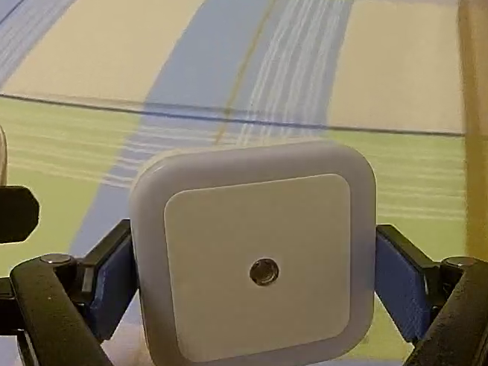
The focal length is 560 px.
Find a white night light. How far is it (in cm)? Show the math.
Location: (254, 256)
Endpoints: (140, 276), (374, 245)
Apparent size = √((374 - 140)² + (276 - 245)²) = 236 px
Physical size ≈ 5.3 cm
Depth = focal length · physical size / apparent size = 560 · 5.3 / 236 = 12.6 cm
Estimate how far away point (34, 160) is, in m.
0.402
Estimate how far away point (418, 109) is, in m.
0.406
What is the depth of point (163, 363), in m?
0.117
